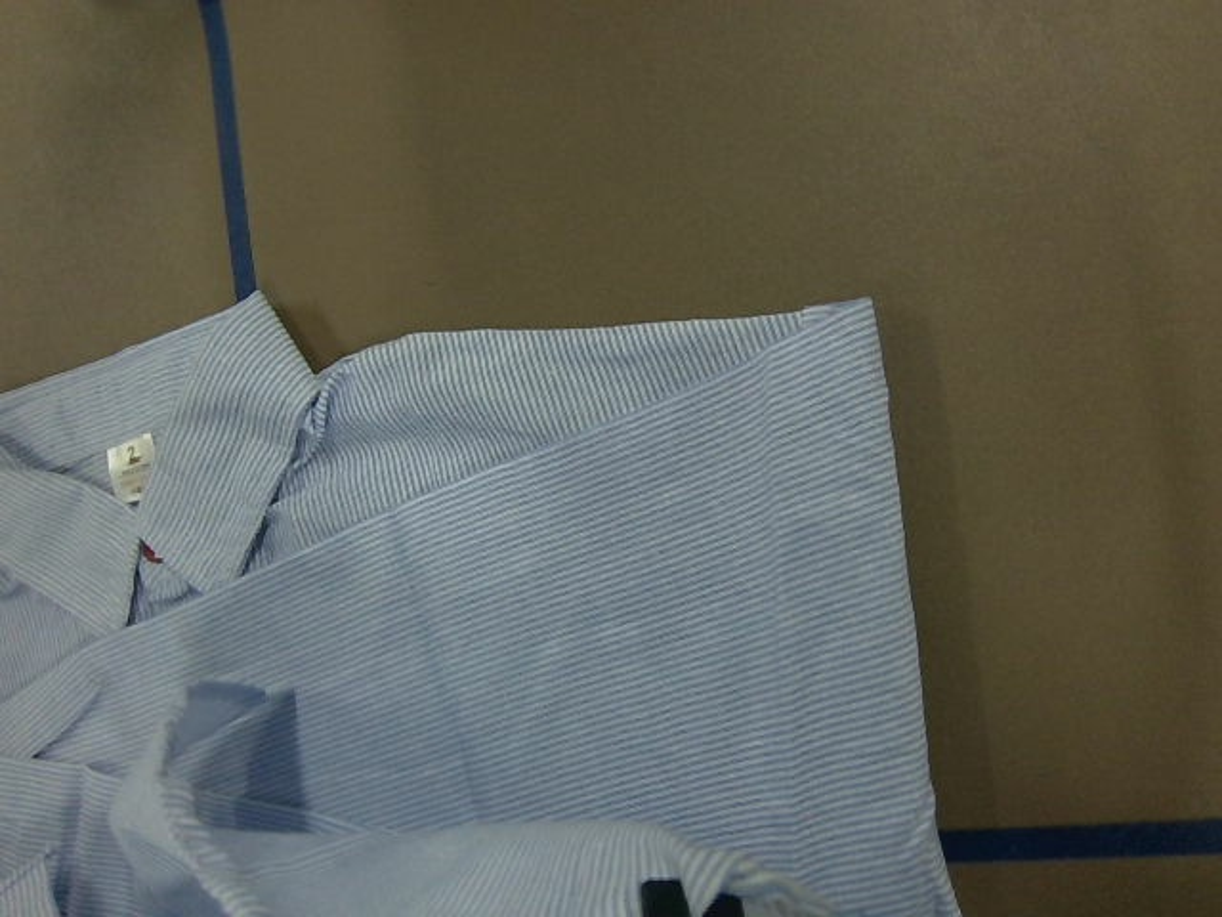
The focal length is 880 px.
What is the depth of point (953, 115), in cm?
27.0
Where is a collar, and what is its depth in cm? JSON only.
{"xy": [222, 386], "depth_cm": 34.0}
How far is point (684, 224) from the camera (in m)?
0.29
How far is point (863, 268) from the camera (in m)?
0.28
